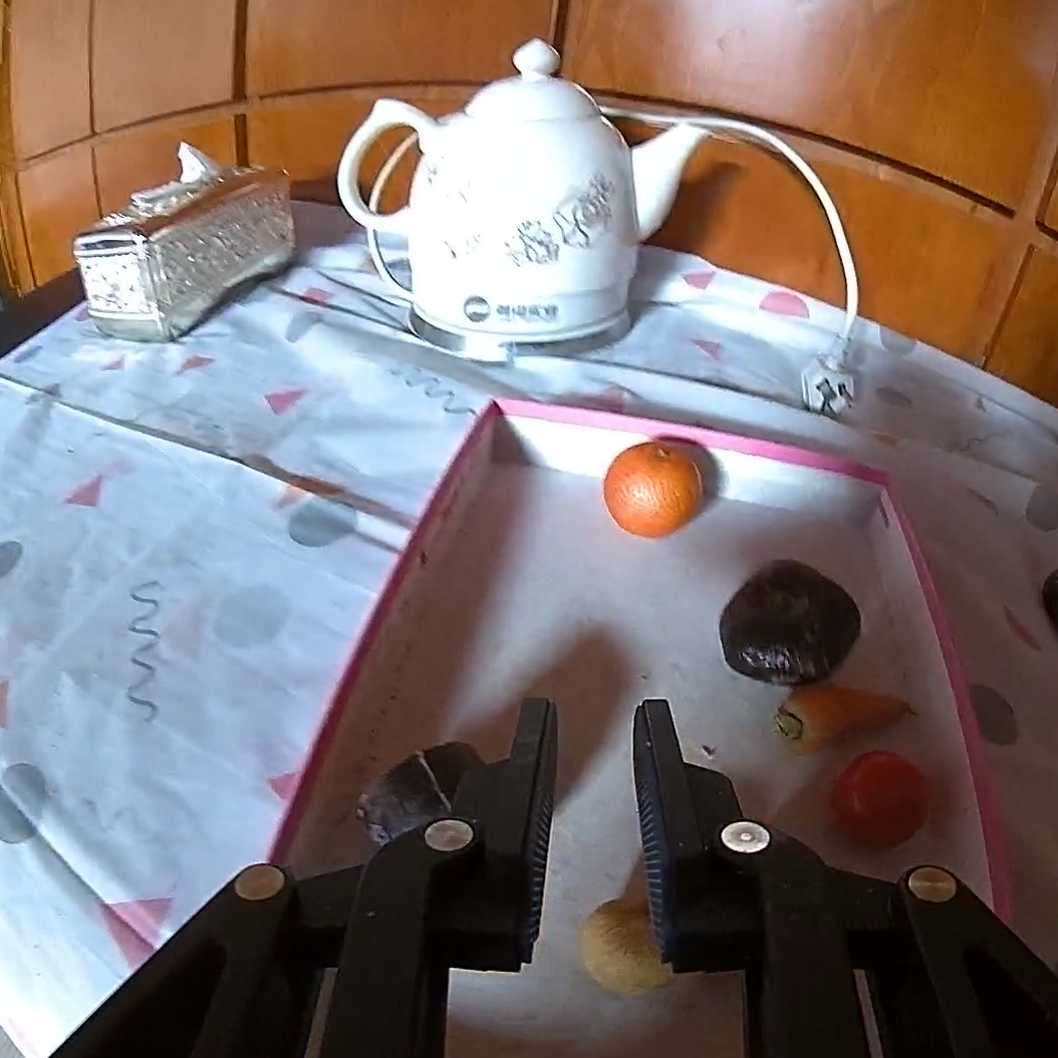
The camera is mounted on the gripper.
**Question:** Could you tell me the width of the mandarin? [cm] Leave out the unit.
**Answer:** 4.0

**Question:** Of the two, the red tomato and the silver tissue box, which is closest to the camera?
**Answer:** red tomato

**Question:** Tell me which of the small carrot and the small tan fruit sits nearer to the lens.
**Answer:** small tan fruit

**Question:** Work out how far the white ceramic kettle at column 526, row 226 is from the small tan fruit at column 621, row 944. [cm] Leave out the unit.
**Answer:** 33.0

